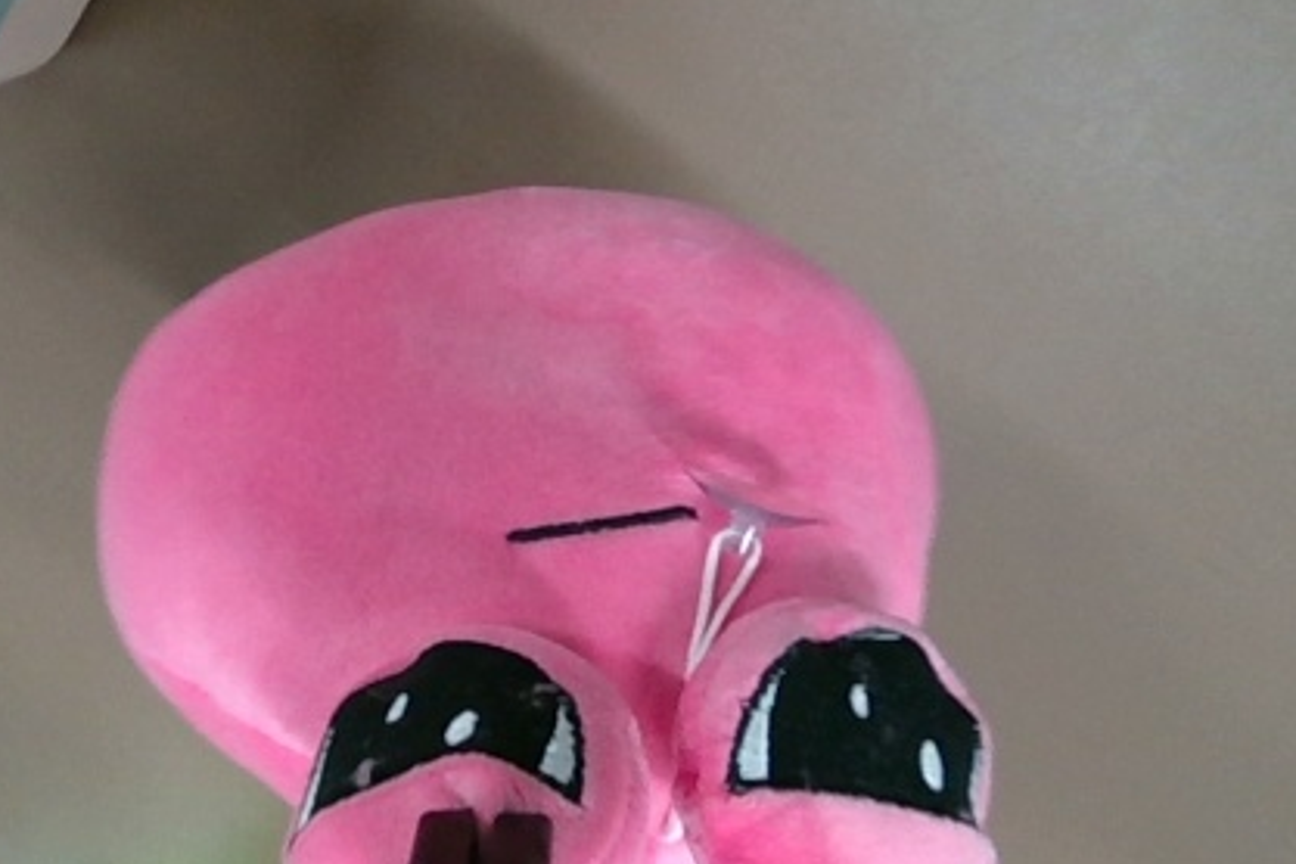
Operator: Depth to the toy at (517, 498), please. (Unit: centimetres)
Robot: It's roughly 21.9 centimetres from the lens.
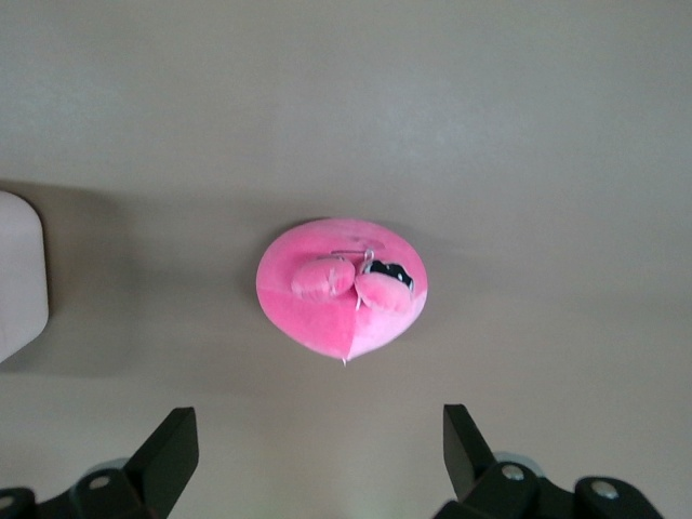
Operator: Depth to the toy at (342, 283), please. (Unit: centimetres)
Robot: It's roughly 35.7 centimetres from the lens.
